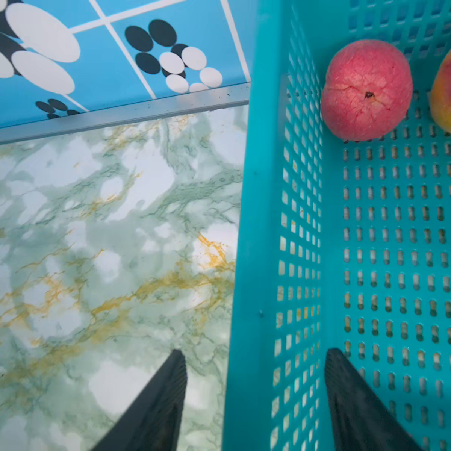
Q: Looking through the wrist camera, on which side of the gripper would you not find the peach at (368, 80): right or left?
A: Left
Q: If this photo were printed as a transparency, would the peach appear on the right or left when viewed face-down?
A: Left
